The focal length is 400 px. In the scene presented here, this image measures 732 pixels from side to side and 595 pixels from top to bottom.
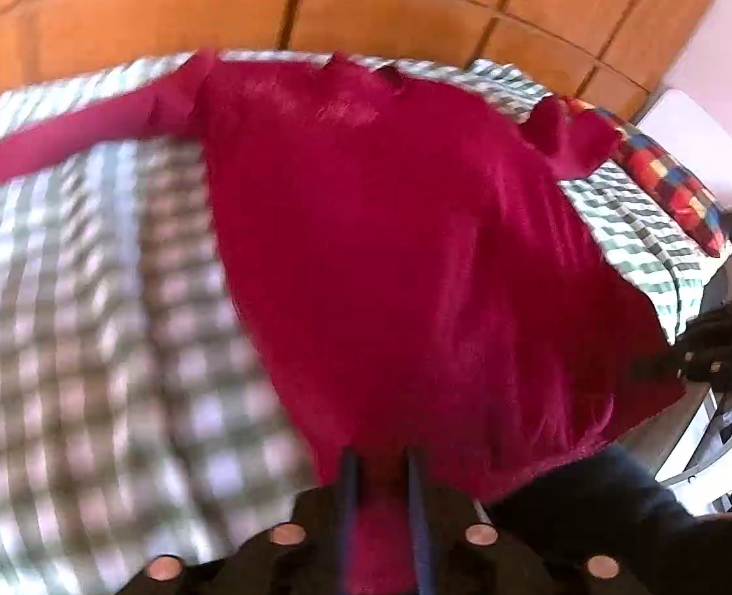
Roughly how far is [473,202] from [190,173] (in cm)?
22.6

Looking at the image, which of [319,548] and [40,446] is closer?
[319,548]

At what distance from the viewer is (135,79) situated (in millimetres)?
375

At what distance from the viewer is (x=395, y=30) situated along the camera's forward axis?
0.603m

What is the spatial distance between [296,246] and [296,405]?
9.3cm

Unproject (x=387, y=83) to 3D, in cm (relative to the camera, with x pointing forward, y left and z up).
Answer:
(41.7, -2.3, 25.0)

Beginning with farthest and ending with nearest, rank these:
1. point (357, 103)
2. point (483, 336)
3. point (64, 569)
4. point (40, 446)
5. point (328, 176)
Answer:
1. point (357, 103)
2. point (328, 176)
3. point (483, 336)
4. point (40, 446)
5. point (64, 569)

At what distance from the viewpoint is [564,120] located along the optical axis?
482 millimetres

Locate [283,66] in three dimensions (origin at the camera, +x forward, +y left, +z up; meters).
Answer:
(0.384, 0.090, 0.259)

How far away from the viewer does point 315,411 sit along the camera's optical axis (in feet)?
0.584

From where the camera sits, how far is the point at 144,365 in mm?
181

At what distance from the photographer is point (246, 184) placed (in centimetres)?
25.5

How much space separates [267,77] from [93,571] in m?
0.412

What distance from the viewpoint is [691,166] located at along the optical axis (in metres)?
0.893

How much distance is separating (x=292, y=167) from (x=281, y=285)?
9.9cm

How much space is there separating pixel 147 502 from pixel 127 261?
0.475 ft

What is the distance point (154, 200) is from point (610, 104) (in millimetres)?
1264

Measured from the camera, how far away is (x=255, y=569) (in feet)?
0.197

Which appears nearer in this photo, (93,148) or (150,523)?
(150,523)

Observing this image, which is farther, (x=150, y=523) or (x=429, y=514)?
(x=150, y=523)

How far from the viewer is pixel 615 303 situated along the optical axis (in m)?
0.292

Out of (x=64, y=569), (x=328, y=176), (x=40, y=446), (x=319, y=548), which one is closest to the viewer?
(x=319, y=548)

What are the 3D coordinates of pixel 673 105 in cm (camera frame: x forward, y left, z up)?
(90.0, -96.8, 67.8)
